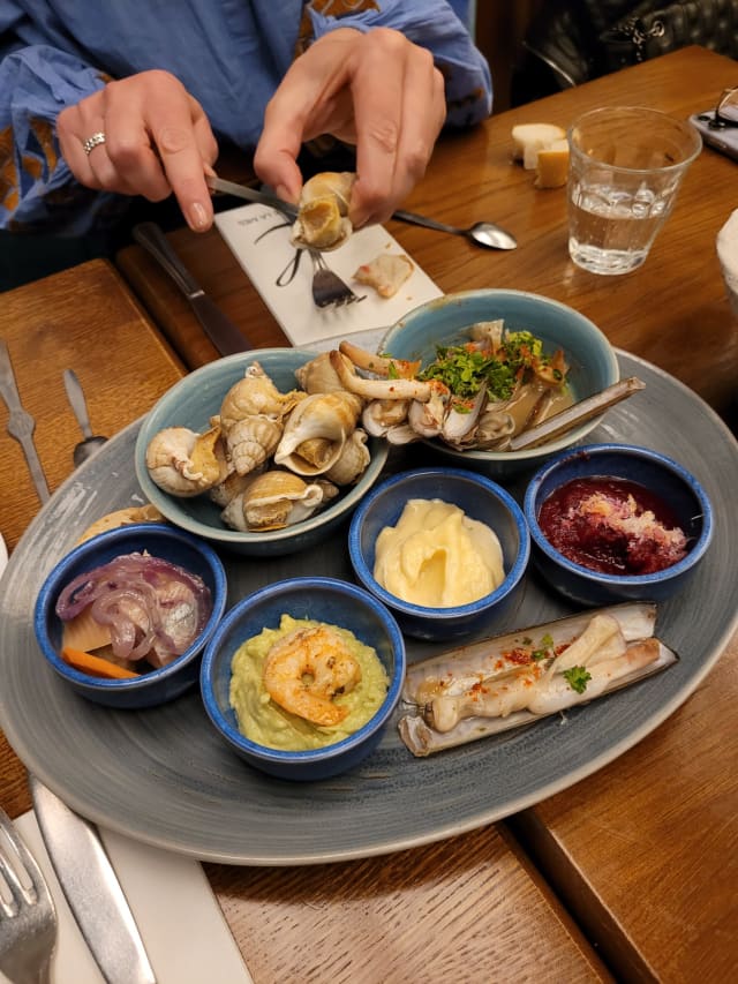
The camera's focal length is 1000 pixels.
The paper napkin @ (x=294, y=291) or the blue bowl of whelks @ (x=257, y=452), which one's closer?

the blue bowl of whelks

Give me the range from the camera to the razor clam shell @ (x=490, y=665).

43.7cm

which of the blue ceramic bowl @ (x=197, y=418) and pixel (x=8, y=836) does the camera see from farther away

the blue ceramic bowl @ (x=197, y=418)

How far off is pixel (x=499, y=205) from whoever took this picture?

69.3cm

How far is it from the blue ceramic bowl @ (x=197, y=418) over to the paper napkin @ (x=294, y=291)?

14.2cm

